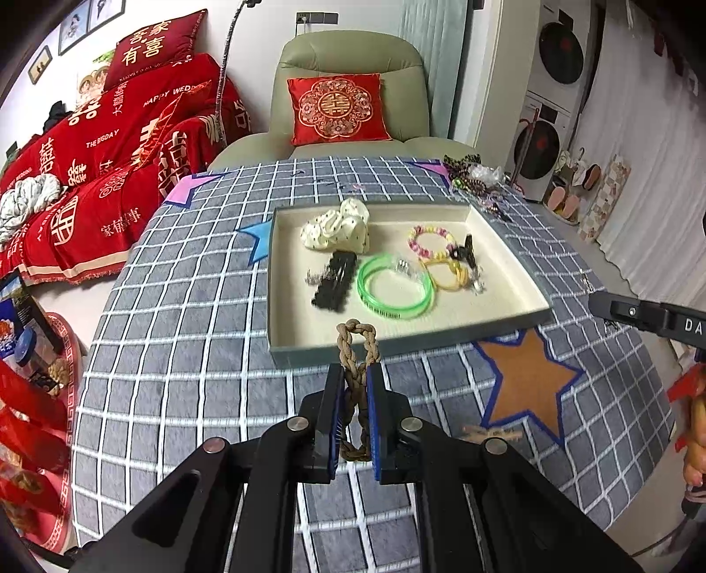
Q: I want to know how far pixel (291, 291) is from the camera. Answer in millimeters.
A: 272 millimeters
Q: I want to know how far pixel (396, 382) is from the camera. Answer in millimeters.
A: 218 millimeters
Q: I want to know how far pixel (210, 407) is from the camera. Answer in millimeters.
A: 189 millimeters
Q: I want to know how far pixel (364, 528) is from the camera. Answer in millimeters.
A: 139 millimeters
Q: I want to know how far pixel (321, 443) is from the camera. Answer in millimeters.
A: 68 millimeters
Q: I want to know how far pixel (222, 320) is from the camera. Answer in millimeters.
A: 247 millimeters
